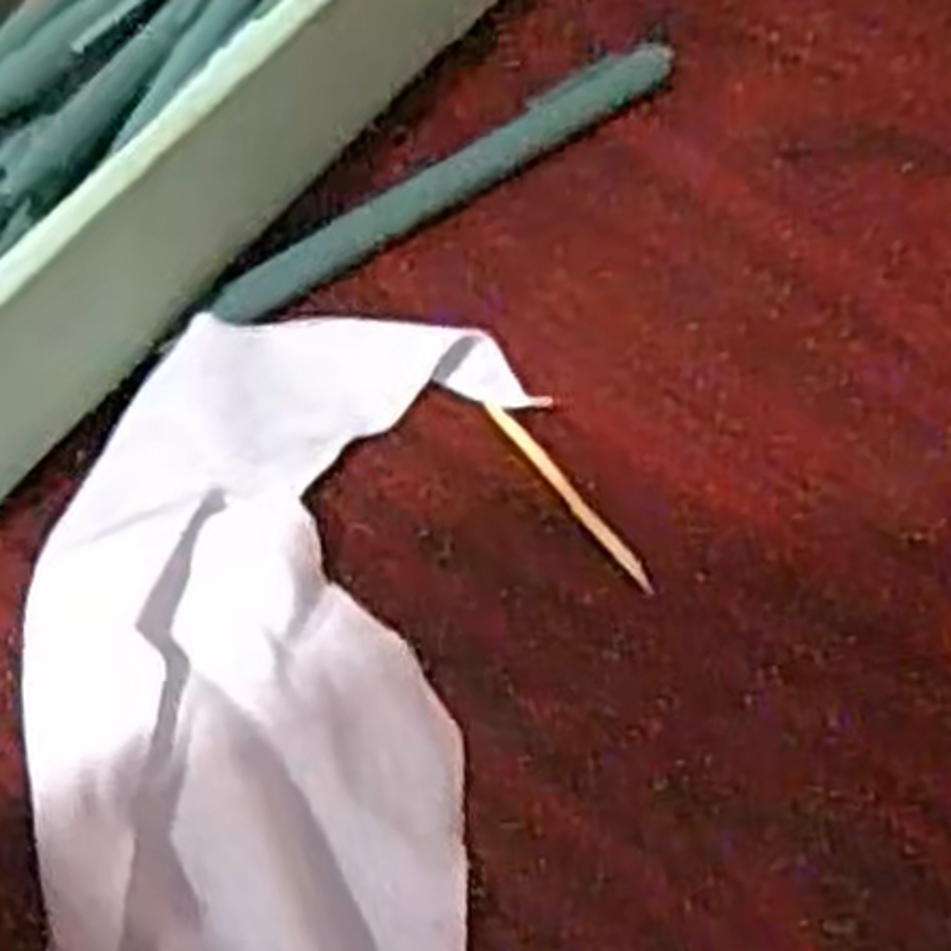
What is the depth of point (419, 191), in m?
0.36
